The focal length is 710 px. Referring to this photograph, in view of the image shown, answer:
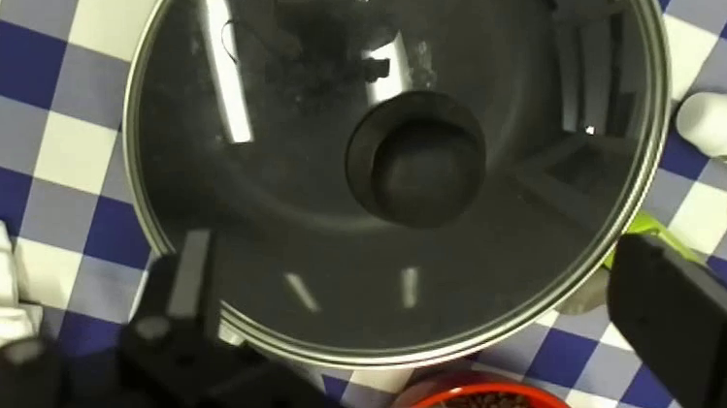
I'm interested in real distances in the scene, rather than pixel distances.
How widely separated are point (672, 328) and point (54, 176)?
371 mm

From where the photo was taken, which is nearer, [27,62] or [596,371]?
[27,62]

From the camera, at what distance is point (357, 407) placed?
0.528 meters

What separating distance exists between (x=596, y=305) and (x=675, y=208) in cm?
8.3

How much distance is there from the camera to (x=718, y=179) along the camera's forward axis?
499mm

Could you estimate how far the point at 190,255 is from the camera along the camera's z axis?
0.138 metres

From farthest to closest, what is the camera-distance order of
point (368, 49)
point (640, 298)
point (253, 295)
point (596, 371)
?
1. point (596, 371)
2. point (253, 295)
3. point (368, 49)
4. point (640, 298)

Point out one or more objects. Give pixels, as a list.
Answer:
- round see-through lid (326, 118)

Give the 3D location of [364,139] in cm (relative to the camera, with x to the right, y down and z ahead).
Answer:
(0.0, -2.7, 30.0)

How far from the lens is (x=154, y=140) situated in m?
0.322

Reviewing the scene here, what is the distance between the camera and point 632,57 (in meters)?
0.337

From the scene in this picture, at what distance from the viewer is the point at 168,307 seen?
0.120 metres

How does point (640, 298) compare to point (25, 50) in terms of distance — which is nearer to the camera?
point (640, 298)

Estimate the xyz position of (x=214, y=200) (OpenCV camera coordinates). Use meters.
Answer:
(-0.075, -0.002, 0.350)

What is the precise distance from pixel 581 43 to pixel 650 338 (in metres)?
0.214

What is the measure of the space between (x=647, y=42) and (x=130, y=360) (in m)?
0.292

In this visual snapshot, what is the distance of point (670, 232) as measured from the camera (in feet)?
1.677

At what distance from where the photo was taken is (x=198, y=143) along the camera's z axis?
0.336 meters
